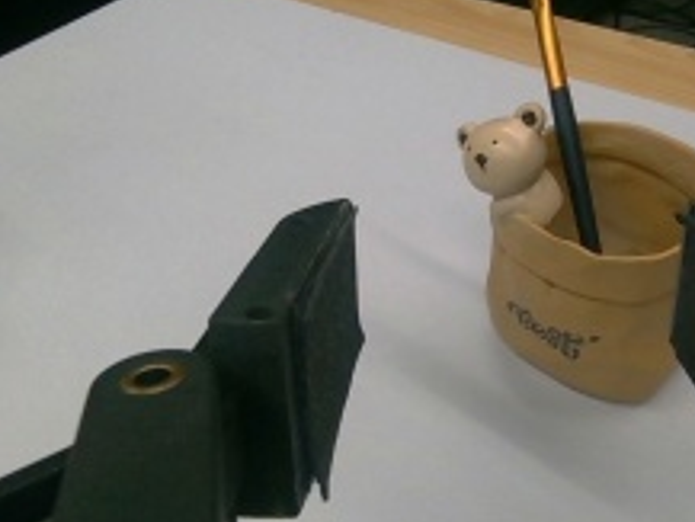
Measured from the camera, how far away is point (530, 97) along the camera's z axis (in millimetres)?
408

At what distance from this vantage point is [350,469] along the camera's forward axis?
26.0 centimetres

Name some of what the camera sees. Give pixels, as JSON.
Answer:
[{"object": "brush", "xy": [562, 116]}]

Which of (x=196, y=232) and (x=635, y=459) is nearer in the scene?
(x=635, y=459)

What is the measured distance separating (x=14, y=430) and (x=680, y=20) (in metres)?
1.967

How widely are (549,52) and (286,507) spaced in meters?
0.201

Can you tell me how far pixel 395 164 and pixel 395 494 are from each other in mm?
194

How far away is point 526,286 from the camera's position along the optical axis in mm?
233

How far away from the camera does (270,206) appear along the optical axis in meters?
0.383

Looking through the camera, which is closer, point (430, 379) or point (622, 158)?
point (622, 158)

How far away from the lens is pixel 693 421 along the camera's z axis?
0.777 feet

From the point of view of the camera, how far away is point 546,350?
0.247m

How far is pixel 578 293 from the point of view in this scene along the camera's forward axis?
21.4 cm

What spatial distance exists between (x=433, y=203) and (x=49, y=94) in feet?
1.043

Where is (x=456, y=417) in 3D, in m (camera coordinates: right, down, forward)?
(0.042, 0.060, 0.264)

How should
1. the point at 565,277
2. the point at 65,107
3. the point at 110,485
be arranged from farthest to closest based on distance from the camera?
1. the point at 65,107
2. the point at 565,277
3. the point at 110,485

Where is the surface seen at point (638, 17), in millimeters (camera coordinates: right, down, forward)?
(822, -690, 1845)

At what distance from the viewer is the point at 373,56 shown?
1.575 ft
